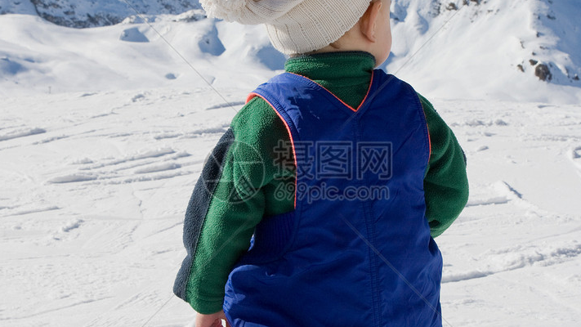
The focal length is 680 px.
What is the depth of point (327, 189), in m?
0.744
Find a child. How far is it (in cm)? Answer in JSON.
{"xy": [321, 255], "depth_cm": 74.4}
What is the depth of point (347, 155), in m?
0.751
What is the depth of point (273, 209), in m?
0.769
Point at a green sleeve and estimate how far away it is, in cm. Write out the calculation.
Position in the image: (229, 205)
Edges: (193, 306), (265, 102)
Size in the image = √((265 - 193)² + (306 - 102)²) = 216 px
Physical size ≈ 24.5 cm
Depth = focal length · physical size / size in the image = 680 · 24.5 / 216 = 77.1 cm
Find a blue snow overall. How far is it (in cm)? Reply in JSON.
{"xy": [338, 302], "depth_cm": 74.4}
